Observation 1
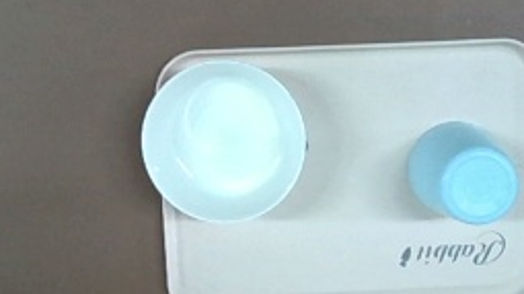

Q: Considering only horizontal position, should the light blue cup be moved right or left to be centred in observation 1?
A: left
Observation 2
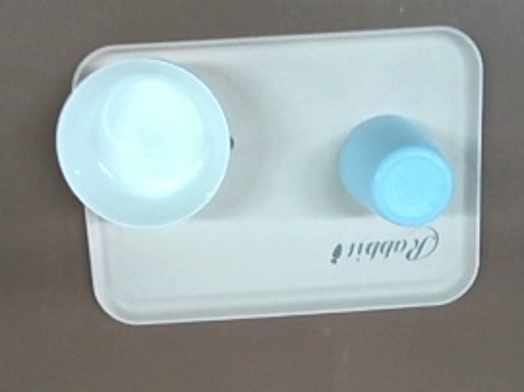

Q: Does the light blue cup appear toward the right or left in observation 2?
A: right
